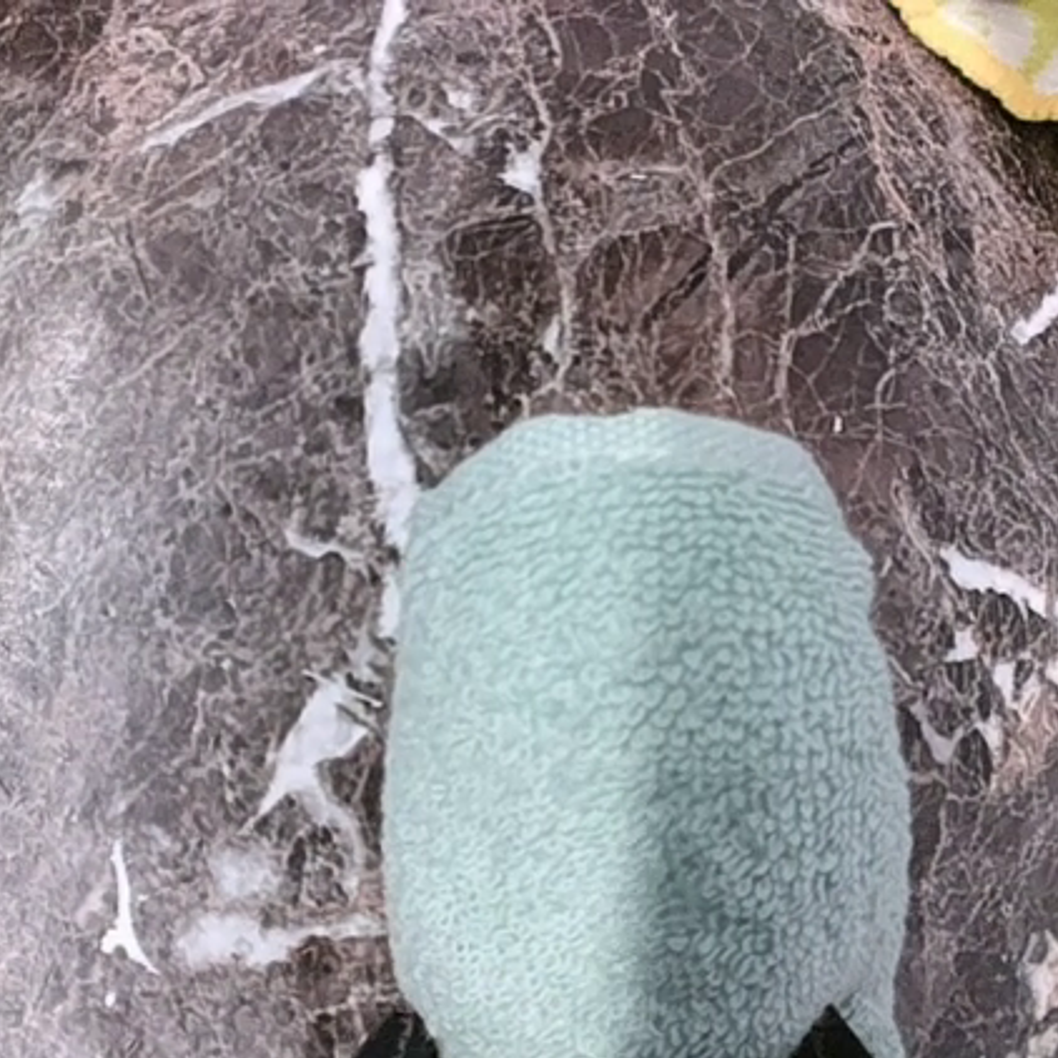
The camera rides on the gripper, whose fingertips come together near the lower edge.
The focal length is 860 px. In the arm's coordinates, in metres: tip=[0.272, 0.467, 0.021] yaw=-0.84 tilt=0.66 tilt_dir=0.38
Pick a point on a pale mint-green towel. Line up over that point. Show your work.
Pale mint-green towel: at (645, 828)
Spot straight below the gripper: (606, 1039)
Gap right in the image ≈ -0.004 m
Gap up in the image ≈ 0.028 m
Image right, in the arm's axes = (cos(yaw), sin(yaw)) = (cos(-0.84), sin(-0.84)) = (0.667, -0.745)
Image up, in the arm's axes = (-sin(yaw), cos(yaw)) = (0.745, 0.667)
Move = gap right × image right + gap up × image up = -0.004 × (0.667, -0.745) + 0.028 × (0.745, 0.667) = (0.018, 0.022) m
Goal = tip + move = (0.272, 0.467) + (0.018, 0.022) = (0.290, 0.489) m
Distance to move = √(0.018² + 0.022²) = 0.028 m
Already lined up (within 0.02 m)? 0.028 ≥ 0.02, so no
